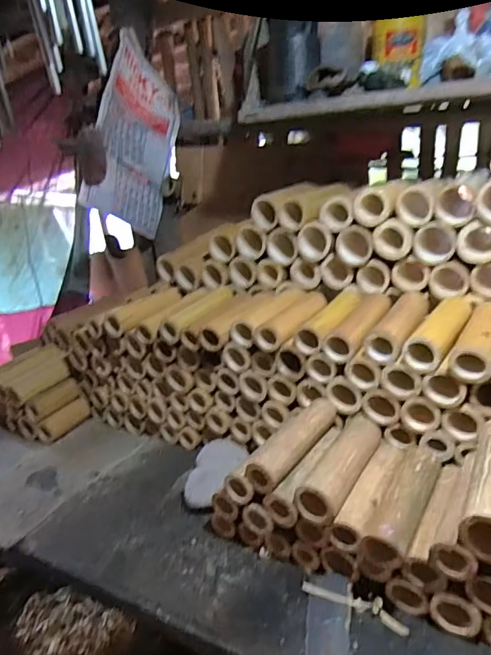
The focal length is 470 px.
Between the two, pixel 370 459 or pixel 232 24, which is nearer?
pixel 370 459

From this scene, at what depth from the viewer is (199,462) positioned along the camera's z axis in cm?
84.0

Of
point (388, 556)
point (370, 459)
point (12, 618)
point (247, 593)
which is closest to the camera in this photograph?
point (388, 556)

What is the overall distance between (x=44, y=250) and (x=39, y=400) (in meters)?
0.62

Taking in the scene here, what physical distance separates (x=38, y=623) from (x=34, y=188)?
3.818ft

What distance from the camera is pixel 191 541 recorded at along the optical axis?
71.8 cm

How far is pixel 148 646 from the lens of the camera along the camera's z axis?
0.96m

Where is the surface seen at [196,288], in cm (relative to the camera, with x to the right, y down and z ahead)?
(-10.6, -8.5, 103.3)

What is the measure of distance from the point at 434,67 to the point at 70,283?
1102 mm

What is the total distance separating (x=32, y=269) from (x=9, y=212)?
7.07 inches

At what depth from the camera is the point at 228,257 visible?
97.2 cm

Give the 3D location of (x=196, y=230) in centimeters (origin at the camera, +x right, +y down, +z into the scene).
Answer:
(-13.7, -27.0, 131.5)

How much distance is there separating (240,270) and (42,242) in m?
0.84

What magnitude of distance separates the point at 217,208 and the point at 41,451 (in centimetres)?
74.7

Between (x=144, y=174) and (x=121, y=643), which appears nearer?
(x=121, y=643)

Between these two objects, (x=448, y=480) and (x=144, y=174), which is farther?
(x=144, y=174)

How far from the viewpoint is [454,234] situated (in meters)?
0.73

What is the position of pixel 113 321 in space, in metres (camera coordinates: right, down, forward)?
(-0.257, -0.012, 0.920)

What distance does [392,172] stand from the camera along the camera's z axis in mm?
1062

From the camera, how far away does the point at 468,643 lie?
0.52m

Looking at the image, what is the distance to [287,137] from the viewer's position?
1.16 metres

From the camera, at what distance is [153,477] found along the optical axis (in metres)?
0.88

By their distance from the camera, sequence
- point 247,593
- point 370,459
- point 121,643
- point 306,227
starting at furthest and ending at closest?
point 121,643 > point 306,227 > point 370,459 > point 247,593
